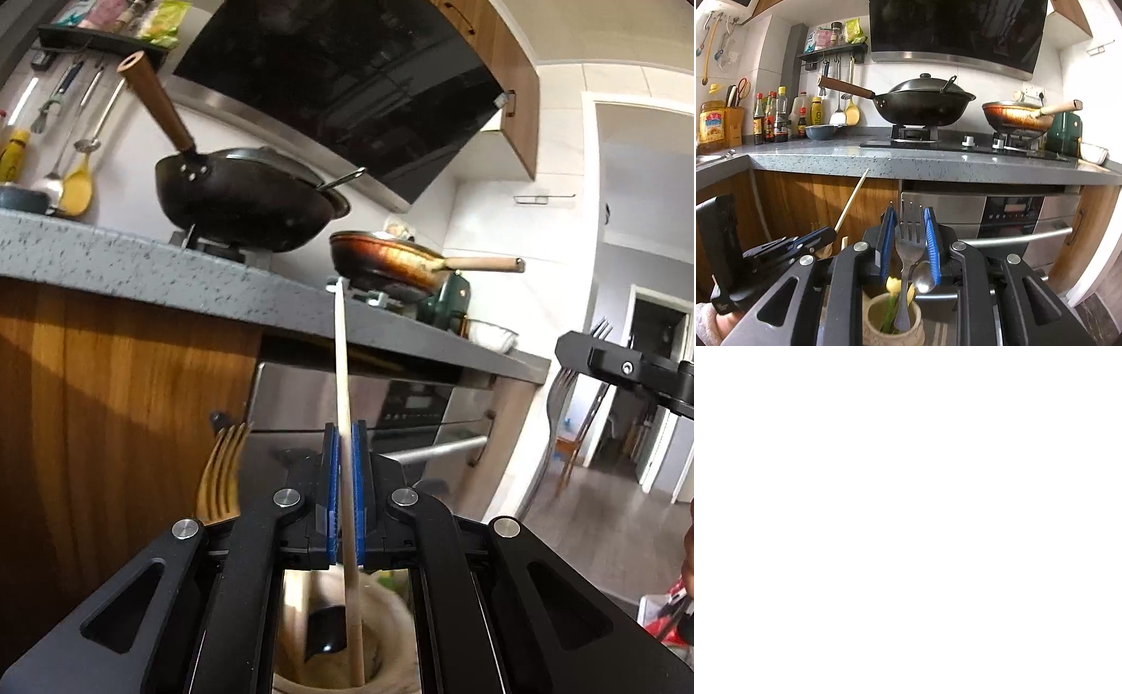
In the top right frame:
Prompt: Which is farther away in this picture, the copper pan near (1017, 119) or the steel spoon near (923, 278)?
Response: copper pan

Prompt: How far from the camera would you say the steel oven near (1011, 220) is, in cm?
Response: 40.4

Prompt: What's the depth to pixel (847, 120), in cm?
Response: 86.6

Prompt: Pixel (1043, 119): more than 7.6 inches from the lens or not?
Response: yes

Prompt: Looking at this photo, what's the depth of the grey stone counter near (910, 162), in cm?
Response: 34.3

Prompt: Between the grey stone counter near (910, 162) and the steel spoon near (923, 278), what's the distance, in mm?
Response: 210

